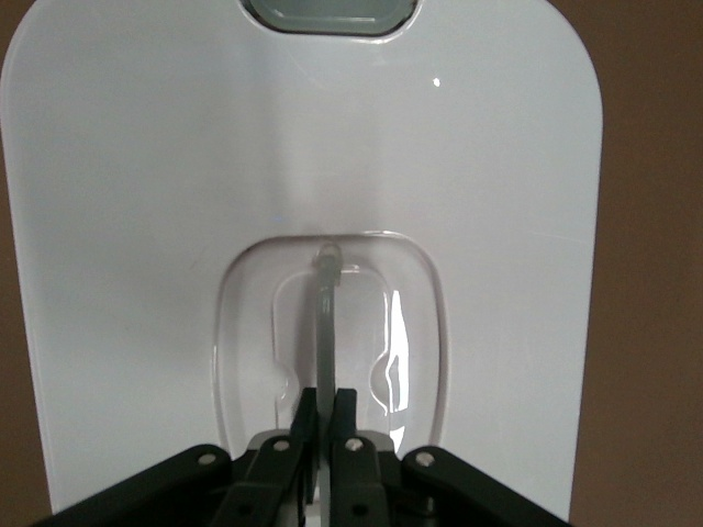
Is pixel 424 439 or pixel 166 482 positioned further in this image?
pixel 424 439

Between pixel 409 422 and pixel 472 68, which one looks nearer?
pixel 472 68

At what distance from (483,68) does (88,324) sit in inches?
7.74

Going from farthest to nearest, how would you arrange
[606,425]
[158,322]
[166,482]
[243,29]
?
[606,425], [158,322], [243,29], [166,482]

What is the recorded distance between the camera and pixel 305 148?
0.169 m

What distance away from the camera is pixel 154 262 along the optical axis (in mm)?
174

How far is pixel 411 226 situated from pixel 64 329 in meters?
0.155

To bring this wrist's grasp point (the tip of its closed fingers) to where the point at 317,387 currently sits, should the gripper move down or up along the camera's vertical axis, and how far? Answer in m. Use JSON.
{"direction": "up", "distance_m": 0.020}

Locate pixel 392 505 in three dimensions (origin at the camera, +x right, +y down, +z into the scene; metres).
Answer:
(0.009, 0.058, 0.104)

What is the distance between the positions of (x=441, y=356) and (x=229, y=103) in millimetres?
140

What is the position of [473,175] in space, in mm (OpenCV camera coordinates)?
(51, -40, 182)

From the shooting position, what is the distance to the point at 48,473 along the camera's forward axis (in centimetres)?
18.9

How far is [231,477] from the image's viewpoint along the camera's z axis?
110 mm

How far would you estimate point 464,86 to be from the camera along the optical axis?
0.173 meters

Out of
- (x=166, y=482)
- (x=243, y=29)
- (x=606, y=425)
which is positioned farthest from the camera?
(x=606, y=425)

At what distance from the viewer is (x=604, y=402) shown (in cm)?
36.0

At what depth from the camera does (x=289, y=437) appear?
4.81 inches

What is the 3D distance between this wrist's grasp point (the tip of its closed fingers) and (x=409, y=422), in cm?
5.4

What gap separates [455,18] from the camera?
0.165 m

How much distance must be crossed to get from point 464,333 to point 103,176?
0.169 meters

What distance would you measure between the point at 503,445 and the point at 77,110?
0.240 meters

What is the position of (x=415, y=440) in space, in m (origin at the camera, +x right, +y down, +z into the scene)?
(0.030, 0.084, 0.206)

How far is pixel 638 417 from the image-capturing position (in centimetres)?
36.9

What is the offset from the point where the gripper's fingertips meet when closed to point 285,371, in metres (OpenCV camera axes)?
(-0.020, -0.017, 0.021)

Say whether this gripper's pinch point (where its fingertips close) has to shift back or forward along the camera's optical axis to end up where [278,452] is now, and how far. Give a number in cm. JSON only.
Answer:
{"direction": "back", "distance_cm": 4.9}
